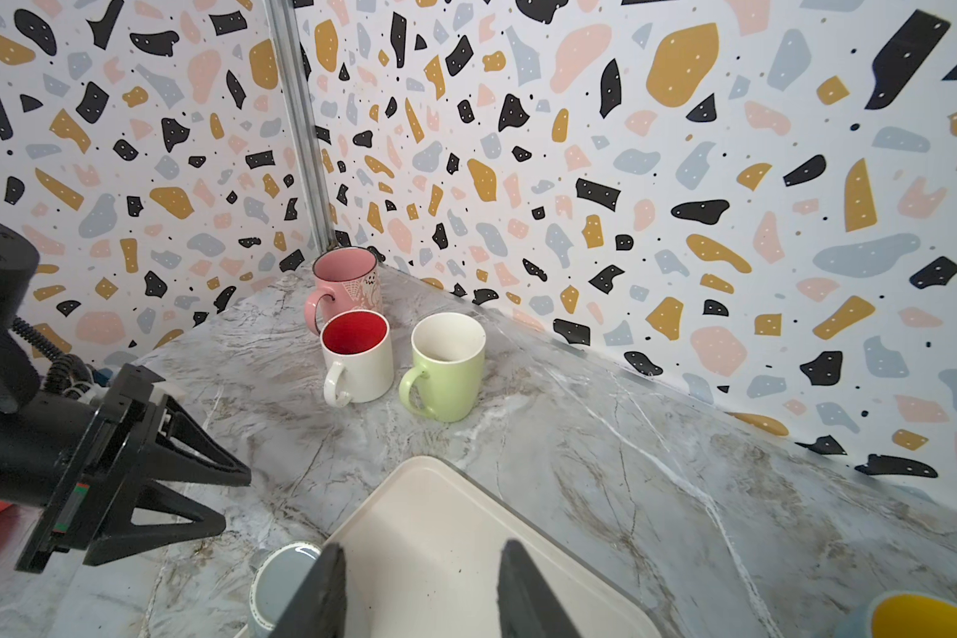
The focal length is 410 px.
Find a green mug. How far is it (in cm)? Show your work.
Location: (446, 372)
Edges: (432, 418), (457, 313)
Span in pixels = √((457 - 432)² + (418 - 313)²) = 108 px
Real span ≈ 11.9 cm
Depth = focal length × real span / span in pixels = 410 × 11.9 / 108 = 45.2 cm
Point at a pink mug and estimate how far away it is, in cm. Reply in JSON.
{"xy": [347, 266], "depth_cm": 58.2}
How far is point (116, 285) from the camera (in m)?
0.62
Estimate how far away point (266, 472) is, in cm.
45.9
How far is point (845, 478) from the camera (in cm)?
42.8
